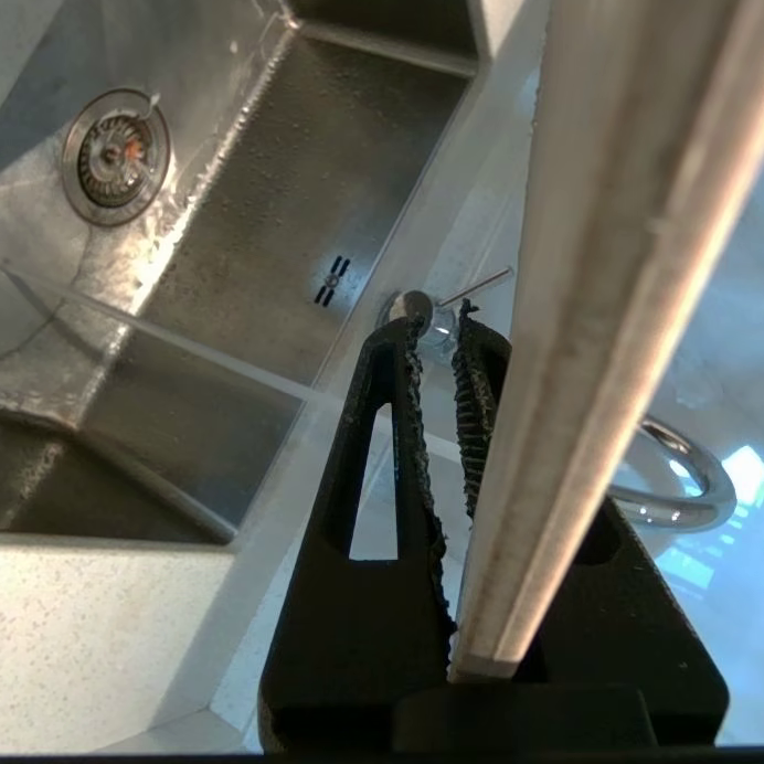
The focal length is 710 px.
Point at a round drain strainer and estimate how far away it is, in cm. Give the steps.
Location: (118, 138)
Edge pixels: (115, 91), (115, 224)
Size in the image = 224 - 91 = 133 px
Real size ≈ 10.7 cm
Distance from the camera = focal length × real size / size in the image = 710 × 10.7 / 133 = 57.1 cm
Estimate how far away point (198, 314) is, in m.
0.643
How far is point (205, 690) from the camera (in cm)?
62.3
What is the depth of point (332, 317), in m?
0.619
